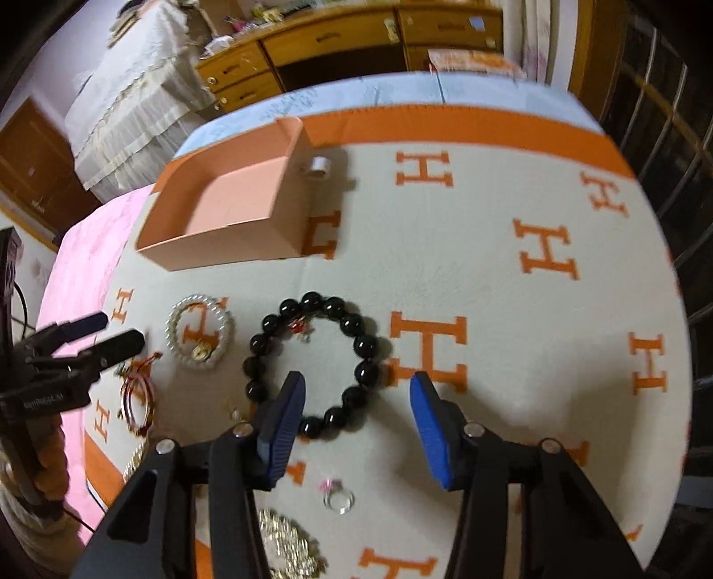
Does the surface at [333, 433] or the surface at [555, 128] sit farther from the camera?
Answer:
surface at [555, 128]
Does the surface at [159, 402] or the surface at [521, 325] sit farther from the camera?
Answer:
surface at [159, 402]
Does the surface at [269, 83] or the surface at [452, 343] sit farther from the camera?
Answer:
surface at [269, 83]
